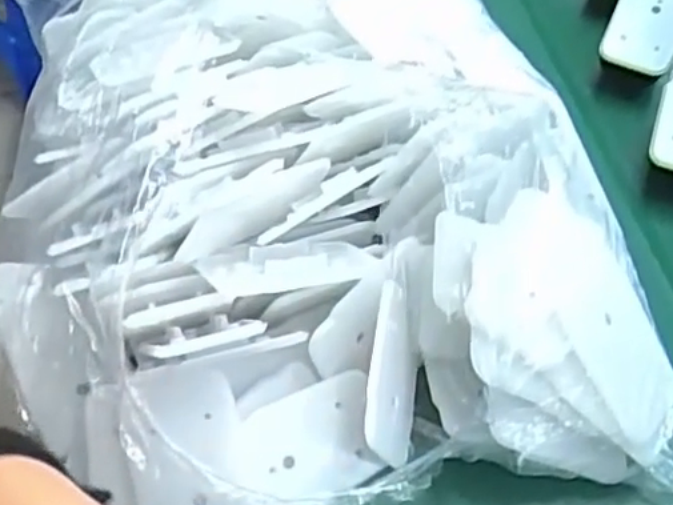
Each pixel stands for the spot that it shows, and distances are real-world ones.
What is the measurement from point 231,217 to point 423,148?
85 millimetres

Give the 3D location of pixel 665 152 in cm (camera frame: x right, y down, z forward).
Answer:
(17.1, -5.2, 41.9)

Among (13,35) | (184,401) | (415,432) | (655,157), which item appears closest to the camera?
(184,401)

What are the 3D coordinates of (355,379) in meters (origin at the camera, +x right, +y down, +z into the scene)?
(0.008, 0.052, 0.327)

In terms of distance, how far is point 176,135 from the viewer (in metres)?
0.322

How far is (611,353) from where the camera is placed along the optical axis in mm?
304

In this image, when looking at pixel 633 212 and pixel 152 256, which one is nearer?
pixel 152 256

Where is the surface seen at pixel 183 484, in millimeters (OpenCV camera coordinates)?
(-56, 85, 293)

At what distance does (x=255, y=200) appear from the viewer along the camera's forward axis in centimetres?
31.5

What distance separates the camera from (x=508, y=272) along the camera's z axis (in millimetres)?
302

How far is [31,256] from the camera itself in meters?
0.353

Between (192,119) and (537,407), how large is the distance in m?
0.177

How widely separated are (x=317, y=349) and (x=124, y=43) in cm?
18.2

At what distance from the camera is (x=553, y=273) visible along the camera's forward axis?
1.008ft

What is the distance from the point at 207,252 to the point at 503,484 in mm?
150

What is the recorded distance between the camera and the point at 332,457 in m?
0.316

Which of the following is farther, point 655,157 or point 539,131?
point 655,157

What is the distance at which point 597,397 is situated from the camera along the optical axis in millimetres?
295

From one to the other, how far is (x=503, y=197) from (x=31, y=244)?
0.208 meters

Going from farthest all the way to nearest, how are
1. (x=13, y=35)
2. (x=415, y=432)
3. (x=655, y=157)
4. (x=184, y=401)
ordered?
(x=13, y=35) > (x=655, y=157) > (x=415, y=432) > (x=184, y=401)

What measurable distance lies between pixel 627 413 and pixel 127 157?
0.720 ft

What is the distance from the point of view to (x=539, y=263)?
1.009 ft
